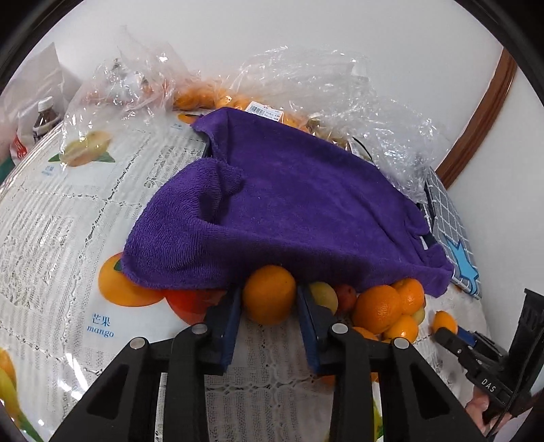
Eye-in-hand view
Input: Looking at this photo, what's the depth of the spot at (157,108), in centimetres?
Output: approximately 20.4 centimetres
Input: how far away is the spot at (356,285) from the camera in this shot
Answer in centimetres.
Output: approximately 14.9 centimetres
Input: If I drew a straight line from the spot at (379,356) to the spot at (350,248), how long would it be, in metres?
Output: approximately 0.141 metres
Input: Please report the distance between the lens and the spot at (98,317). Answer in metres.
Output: approximately 0.080 metres
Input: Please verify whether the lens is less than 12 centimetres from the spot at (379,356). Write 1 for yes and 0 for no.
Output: 1
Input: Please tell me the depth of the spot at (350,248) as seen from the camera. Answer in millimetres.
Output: approximately 194 millimetres
